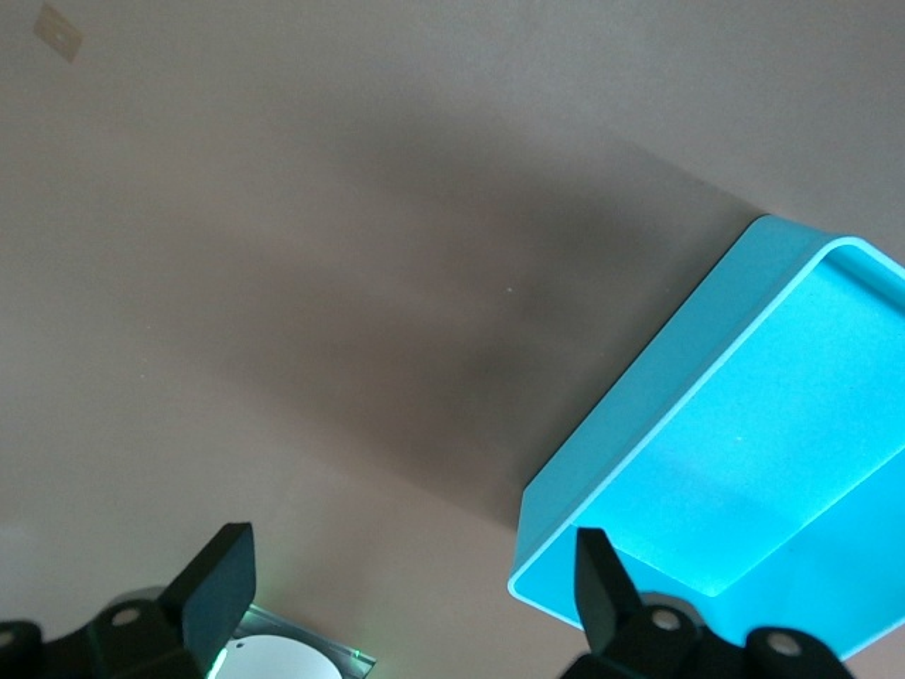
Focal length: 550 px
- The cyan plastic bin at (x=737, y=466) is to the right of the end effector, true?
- yes
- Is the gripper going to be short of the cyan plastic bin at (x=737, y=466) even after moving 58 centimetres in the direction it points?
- no
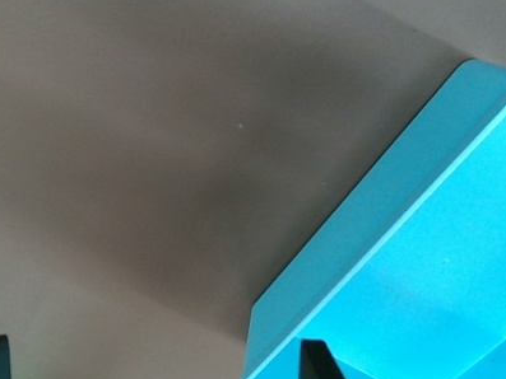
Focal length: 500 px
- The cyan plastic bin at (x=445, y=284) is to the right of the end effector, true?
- yes
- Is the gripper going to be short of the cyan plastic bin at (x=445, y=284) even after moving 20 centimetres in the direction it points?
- yes
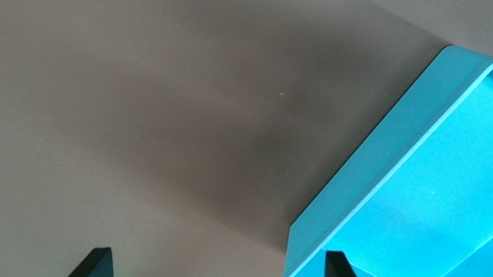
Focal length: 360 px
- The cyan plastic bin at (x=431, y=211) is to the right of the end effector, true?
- yes
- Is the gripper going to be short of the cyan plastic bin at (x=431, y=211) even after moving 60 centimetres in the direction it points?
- no
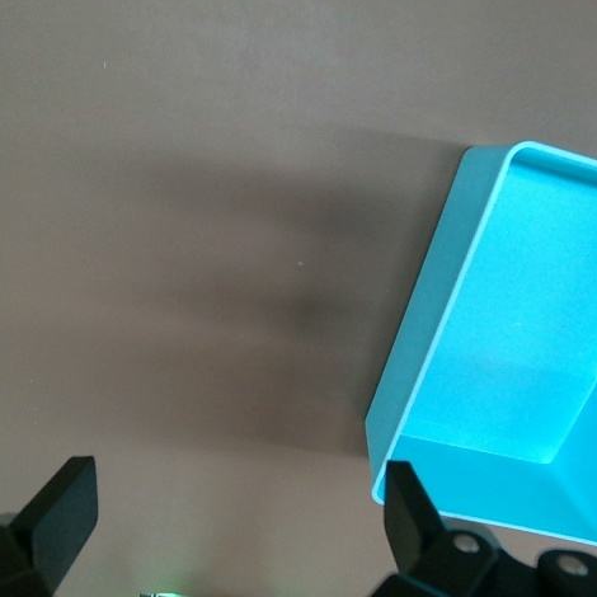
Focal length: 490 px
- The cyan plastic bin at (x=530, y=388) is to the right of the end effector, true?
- yes
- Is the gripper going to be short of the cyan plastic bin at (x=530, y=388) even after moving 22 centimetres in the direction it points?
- yes
